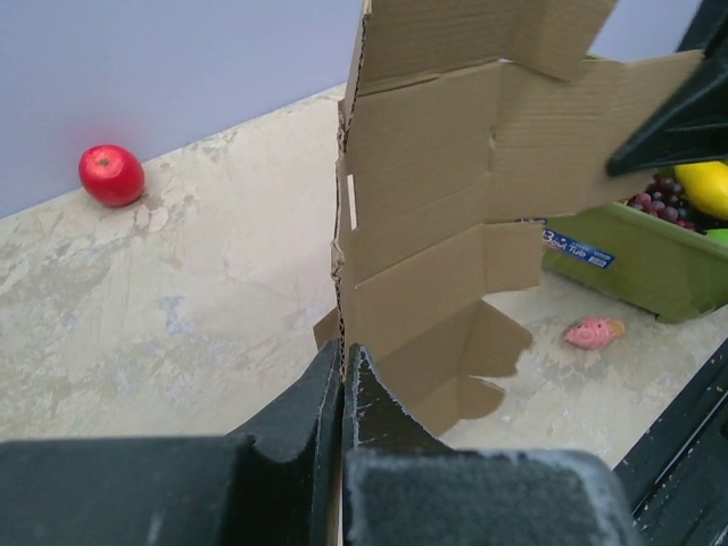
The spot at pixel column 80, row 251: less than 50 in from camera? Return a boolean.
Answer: true
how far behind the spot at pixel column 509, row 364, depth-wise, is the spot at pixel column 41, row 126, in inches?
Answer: roughly 7.0 in
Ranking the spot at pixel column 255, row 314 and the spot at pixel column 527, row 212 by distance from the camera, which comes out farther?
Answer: the spot at pixel column 255, row 314
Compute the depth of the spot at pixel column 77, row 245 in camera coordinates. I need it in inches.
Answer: roughly 22.3 in
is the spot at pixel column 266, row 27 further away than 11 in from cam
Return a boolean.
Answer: true
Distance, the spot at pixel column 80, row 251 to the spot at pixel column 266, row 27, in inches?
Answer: roughly 15.8 in
